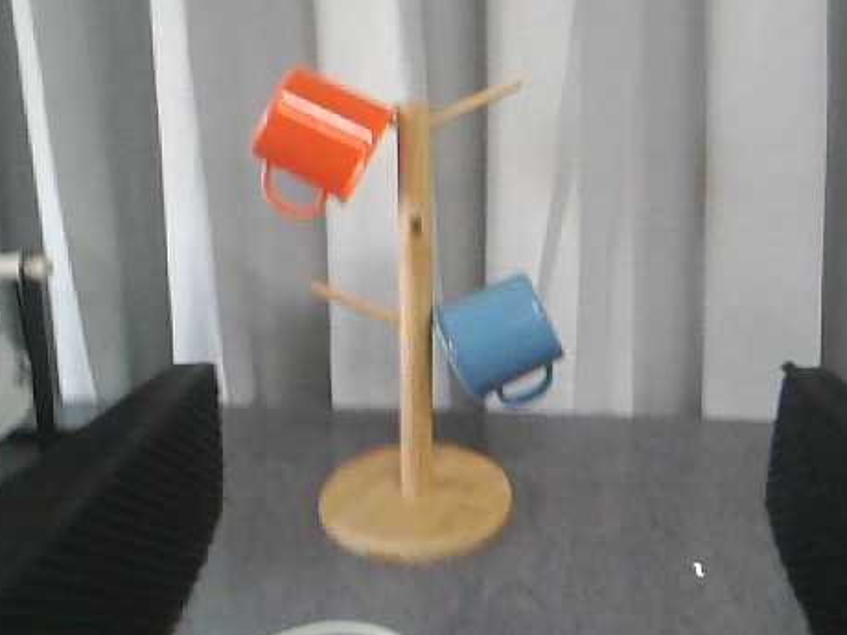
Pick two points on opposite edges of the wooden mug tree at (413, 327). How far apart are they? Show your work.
True span: about 29.2 cm
Endpoints: (409, 560), (417, 104)
Apparent span = sqrt((417 - 409)^2 + (560 - 104)^2) = 456 px
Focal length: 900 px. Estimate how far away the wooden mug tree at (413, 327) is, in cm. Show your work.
Distance from the camera = focal length * true span / apparent span = 900 * 29.2 / 456 = 57.6 cm
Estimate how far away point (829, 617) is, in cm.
9.9
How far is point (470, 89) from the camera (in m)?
0.729
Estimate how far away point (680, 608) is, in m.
0.544
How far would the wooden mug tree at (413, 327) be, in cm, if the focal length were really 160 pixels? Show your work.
Distance from the camera = focal length * true span / apparent span = 160 * 29.2 / 456 = 10.2 cm
